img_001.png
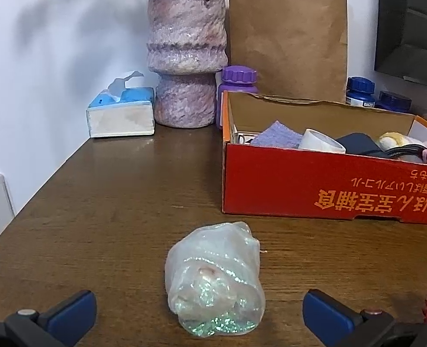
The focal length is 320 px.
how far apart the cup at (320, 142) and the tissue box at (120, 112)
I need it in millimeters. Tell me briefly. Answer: I'd say 294 mm.
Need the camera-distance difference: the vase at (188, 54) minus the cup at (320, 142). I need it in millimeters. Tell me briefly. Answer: Around 128 mm deeper.
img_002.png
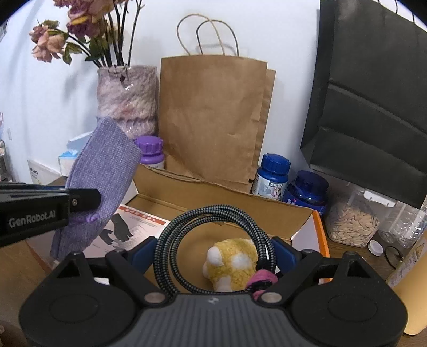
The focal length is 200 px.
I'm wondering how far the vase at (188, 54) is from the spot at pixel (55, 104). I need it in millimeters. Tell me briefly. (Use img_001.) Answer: Approximately 347 mm.
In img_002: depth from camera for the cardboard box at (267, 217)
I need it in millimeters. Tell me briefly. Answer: It's about 296 mm away.
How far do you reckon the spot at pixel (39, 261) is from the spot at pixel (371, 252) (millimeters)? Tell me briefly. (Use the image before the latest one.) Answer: They're about 286 mm apart.
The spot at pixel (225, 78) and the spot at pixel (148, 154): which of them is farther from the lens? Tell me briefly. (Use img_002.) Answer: That's the spot at pixel (148, 154).
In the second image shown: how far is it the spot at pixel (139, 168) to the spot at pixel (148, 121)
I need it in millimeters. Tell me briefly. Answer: About 105 mm.
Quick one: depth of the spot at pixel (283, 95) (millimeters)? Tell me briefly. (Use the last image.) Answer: It's about 327 mm away.
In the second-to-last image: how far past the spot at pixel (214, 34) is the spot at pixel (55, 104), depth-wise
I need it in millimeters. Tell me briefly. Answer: The spot at pixel (55, 104) sits 167 mm further back.
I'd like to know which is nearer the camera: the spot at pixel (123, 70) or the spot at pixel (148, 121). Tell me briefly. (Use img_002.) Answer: The spot at pixel (123, 70) is nearer the lens.
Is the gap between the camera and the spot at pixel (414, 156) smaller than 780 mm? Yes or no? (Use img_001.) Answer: Yes
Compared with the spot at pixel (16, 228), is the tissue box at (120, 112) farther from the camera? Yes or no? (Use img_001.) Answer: Yes
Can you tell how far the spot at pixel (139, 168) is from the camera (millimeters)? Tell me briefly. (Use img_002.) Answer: Roughly 324 mm.
